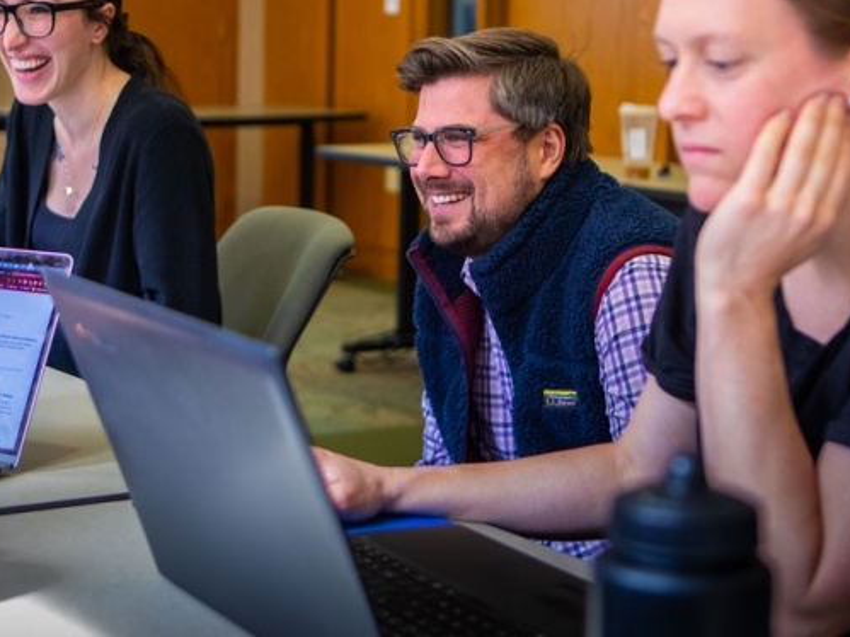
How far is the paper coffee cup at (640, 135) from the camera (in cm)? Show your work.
Opposite edges: (637, 103), (637, 177)
Actual span ≈ 21.3 cm
Span in the image = 177 - 103 = 74 px
Focal length ≈ 1710 px
Depth = focal length × actual span / span in the image = 1710 × 21.3 / 74 = 492.2 cm
